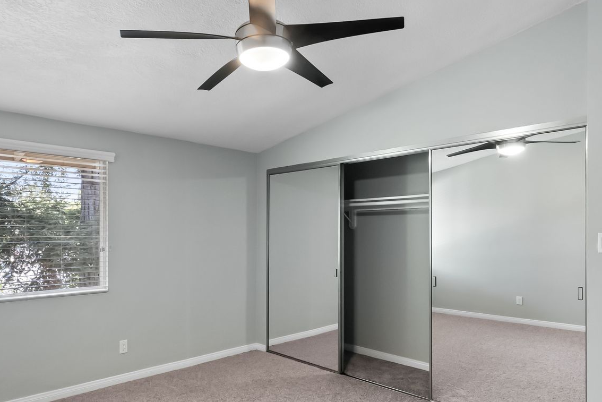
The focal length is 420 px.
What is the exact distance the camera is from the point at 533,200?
3.06 metres

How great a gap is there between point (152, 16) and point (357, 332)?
3.29m

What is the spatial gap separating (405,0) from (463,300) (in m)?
2.21

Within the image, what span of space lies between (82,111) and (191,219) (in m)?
1.45

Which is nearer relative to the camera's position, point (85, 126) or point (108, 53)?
point (108, 53)

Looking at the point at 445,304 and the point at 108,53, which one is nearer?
the point at 108,53

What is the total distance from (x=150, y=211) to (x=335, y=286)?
6.57 ft

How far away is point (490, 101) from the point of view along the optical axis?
10.7 feet

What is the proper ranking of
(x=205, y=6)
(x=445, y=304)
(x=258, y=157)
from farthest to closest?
(x=258, y=157) > (x=445, y=304) > (x=205, y=6)

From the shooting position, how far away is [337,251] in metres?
4.24

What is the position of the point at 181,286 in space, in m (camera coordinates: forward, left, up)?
(4.18, 1.25, -0.90)

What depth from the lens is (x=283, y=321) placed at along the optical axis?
4631 millimetres

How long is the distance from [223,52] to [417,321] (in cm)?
266

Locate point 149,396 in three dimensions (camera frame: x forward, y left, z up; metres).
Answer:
(3.32, 1.30, -1.68)

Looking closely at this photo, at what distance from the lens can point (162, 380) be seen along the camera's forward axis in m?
3.72

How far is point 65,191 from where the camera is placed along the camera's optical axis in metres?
3.50

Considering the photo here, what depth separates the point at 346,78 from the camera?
11.4 feet

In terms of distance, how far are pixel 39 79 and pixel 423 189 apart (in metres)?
3.02

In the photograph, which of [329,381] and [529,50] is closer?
[529,50]

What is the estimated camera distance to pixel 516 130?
3.11 meters

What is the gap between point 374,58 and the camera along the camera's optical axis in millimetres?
3223

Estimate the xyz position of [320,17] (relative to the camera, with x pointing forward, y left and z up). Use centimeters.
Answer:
(266, -10, 107)

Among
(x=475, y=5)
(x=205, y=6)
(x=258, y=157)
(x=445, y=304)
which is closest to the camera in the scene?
(x=205, y=6)
